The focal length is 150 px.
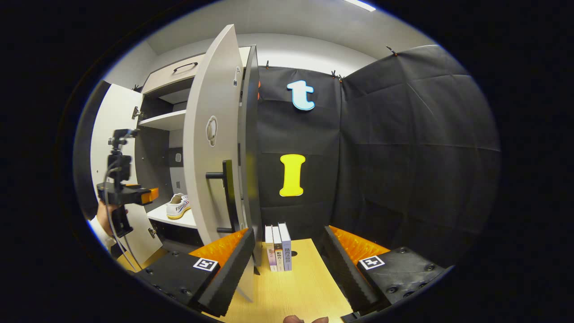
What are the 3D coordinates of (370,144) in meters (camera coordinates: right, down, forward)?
(0.518, -0.148, 0.796)

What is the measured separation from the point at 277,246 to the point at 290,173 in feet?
1.943

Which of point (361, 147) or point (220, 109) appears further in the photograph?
point (361, 147)

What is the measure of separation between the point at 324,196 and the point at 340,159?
352mm

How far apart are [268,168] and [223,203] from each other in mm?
723

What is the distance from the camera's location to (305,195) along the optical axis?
104.4 cm

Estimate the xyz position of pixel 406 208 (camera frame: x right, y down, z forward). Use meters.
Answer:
(0.595, 0.248, 0.513)

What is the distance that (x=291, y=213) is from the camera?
3.394ft

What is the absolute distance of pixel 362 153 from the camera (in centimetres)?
86.0

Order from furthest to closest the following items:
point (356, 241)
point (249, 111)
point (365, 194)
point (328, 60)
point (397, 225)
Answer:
point (328, 60) > point (365, 194) > point (397, 225) > point (249, 111) > point (356, 241)

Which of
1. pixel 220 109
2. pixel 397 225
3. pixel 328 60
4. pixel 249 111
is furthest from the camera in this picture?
pixel 328 60

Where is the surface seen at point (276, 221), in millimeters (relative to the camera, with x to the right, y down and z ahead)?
(-83, 489, 1015)

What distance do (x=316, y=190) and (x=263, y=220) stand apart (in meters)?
0.478

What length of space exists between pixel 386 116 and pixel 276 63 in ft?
3.156

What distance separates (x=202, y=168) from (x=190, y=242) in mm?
643

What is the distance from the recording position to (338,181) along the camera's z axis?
1079mm

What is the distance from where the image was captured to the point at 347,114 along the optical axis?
992 millimetres

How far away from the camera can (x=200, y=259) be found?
0.206ft

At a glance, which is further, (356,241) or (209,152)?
(209,152)

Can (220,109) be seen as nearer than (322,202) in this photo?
Yes

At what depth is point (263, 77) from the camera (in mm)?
889

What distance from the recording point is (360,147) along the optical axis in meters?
0.873

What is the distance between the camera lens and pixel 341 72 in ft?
3.392
